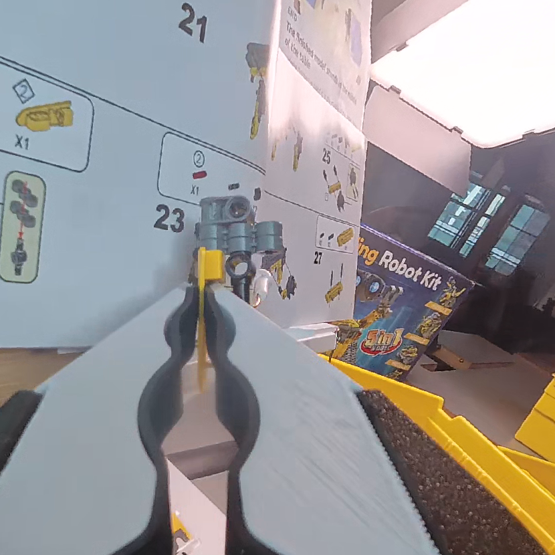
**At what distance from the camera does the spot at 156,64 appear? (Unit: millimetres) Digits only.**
157

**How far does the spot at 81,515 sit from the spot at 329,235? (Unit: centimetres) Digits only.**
28.8

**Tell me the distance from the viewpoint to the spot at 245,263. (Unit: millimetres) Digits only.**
154

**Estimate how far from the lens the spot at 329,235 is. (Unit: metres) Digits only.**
0.344

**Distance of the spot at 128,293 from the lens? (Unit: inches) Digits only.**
6.1

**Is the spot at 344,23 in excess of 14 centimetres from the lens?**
yes

